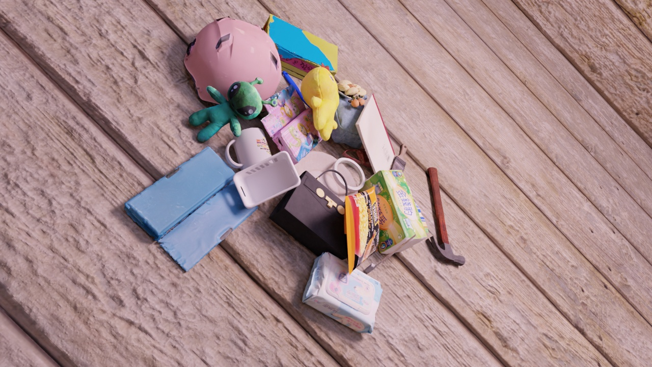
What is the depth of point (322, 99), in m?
1.113
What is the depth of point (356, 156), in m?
1.221
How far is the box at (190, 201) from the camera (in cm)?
93.7
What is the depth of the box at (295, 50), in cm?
130.2
